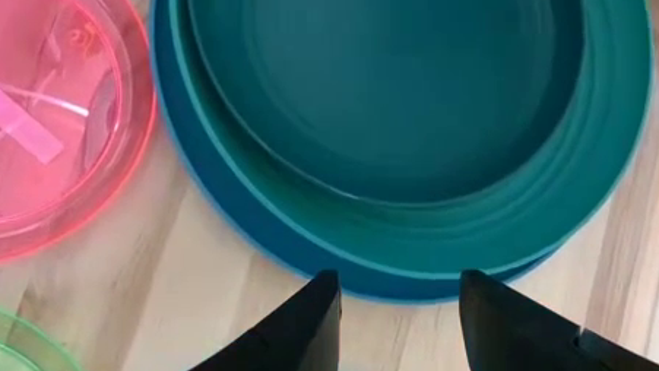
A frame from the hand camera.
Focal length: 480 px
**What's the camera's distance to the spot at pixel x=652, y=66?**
244 mm

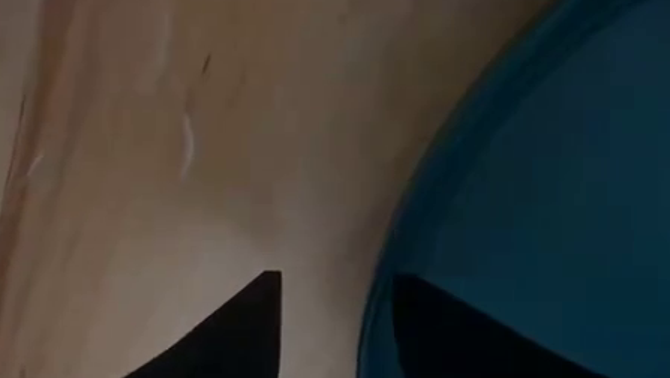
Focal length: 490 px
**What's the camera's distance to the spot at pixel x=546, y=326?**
135 mm

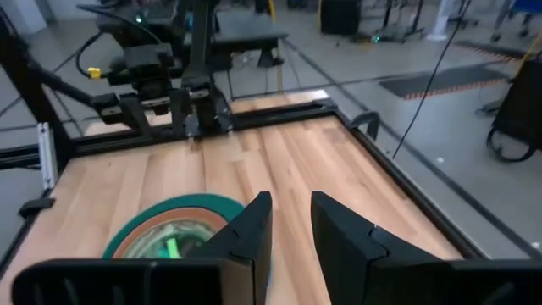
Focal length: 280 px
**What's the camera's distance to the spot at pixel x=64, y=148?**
671 mm

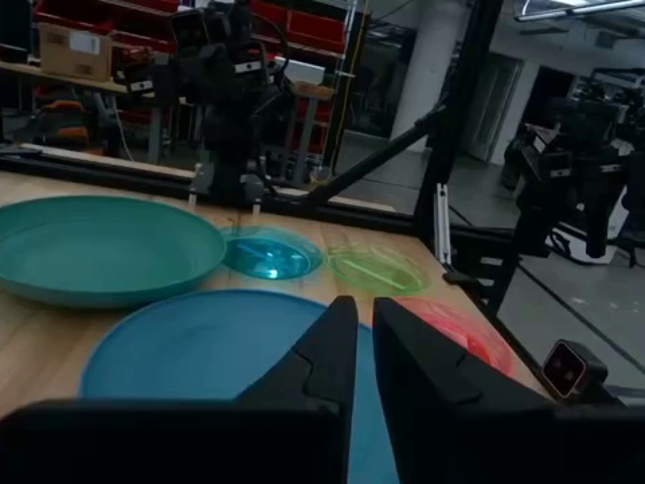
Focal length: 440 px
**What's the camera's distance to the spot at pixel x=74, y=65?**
2610 mm

